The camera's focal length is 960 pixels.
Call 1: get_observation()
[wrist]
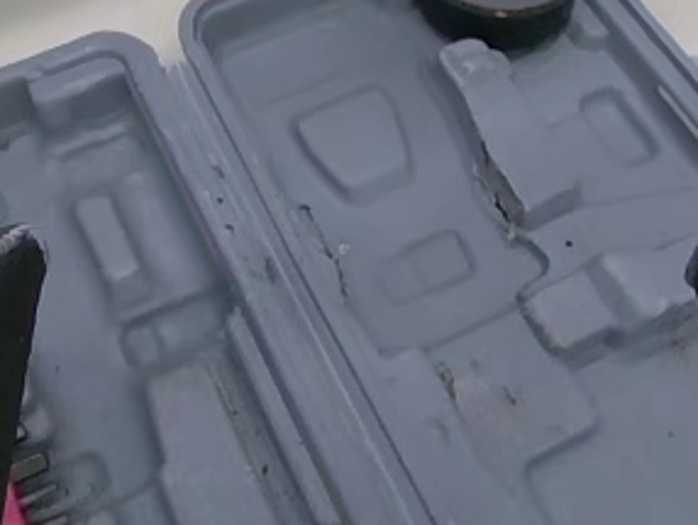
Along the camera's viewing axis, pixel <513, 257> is 0.25m out.
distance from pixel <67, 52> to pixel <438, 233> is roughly 0.11m
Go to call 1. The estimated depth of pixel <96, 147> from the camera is 0.26m.
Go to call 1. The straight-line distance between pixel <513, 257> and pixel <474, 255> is 0.01m.
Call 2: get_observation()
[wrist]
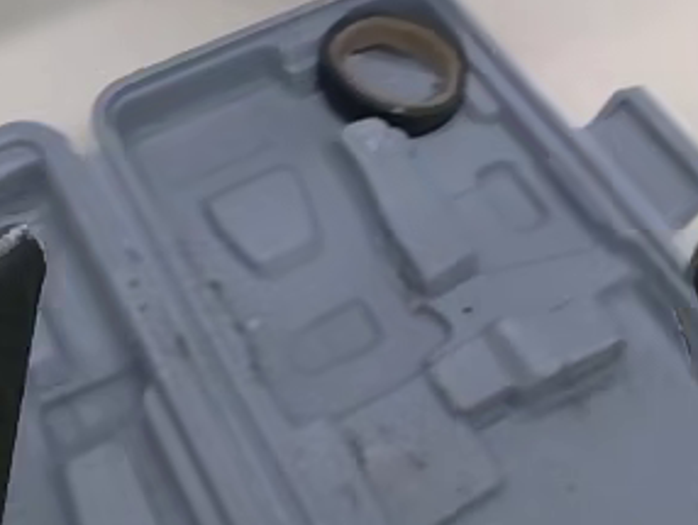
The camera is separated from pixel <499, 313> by 0.26m.
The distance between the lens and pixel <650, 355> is 0.26m.
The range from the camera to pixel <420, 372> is 0.25m.
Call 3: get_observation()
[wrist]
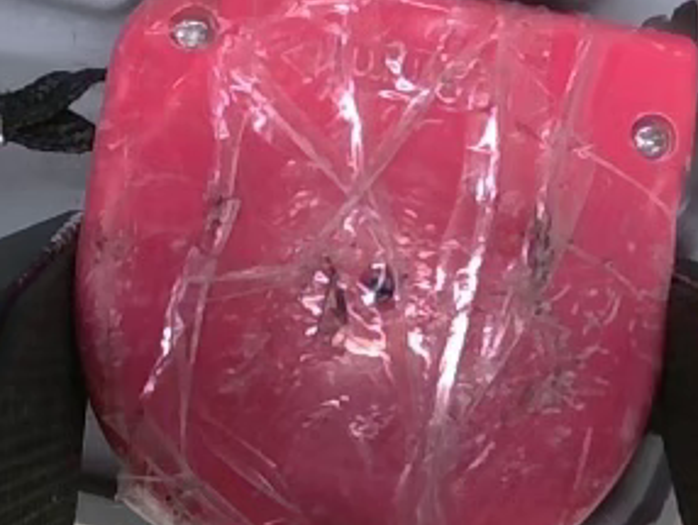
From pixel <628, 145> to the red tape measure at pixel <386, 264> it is 0.03m.
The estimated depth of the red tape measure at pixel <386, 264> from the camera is 0.09m.
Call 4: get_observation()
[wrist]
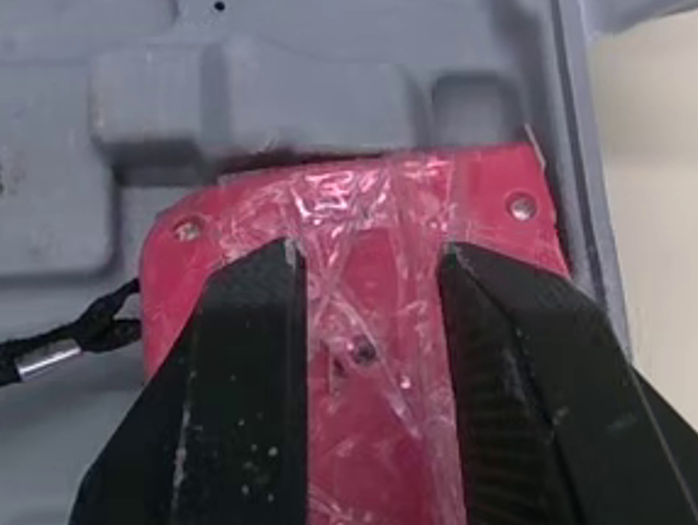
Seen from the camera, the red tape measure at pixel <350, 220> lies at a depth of 0.13m.
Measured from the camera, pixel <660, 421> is 0.07m away.
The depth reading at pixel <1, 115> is 0.14m.
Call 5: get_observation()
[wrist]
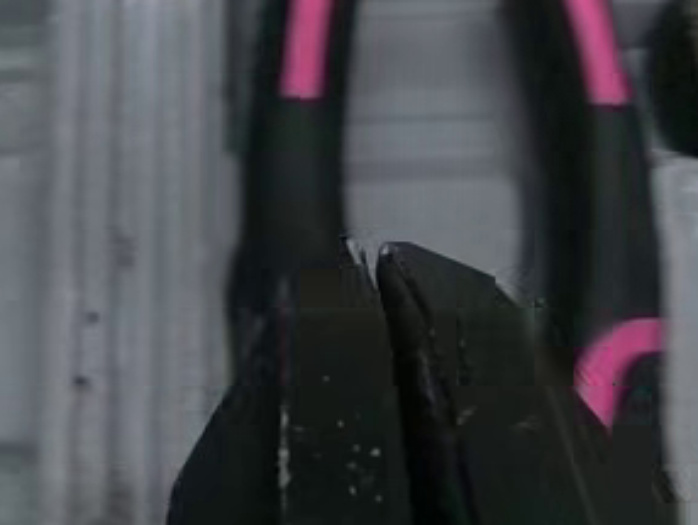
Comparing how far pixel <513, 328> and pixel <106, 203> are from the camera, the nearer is pixel <513, 328>.
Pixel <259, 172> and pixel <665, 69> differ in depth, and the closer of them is pixel <259, 172>.
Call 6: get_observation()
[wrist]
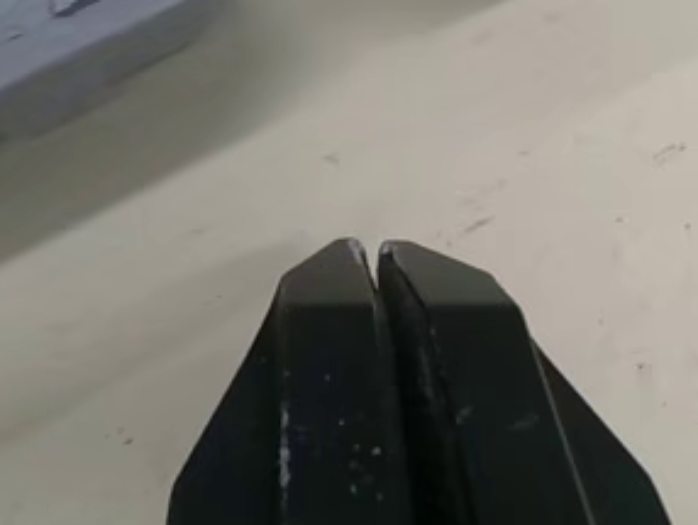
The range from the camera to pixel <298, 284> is 0.09m.
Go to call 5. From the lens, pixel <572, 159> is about 0.12m away.
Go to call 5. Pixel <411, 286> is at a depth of 0.08m.
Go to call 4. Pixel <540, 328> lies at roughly 0.08m from the camera.
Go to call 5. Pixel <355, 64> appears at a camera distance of 0.14m.
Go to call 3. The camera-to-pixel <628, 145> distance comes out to 0.09m.
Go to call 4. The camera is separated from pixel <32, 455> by 0.13m.
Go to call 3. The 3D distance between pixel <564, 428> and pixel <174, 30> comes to 0.05m.
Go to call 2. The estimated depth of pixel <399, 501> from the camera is 0.23m.
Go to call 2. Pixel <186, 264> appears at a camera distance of 0.25m.
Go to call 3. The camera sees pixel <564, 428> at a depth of 0.09m.
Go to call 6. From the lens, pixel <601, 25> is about 0.13m away.
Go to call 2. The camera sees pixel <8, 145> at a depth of 0.26m.
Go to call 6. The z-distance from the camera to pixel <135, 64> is 0.11m.
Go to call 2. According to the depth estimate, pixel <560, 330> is 0.25m from the camera.
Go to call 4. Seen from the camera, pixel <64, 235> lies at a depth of 0.14m.
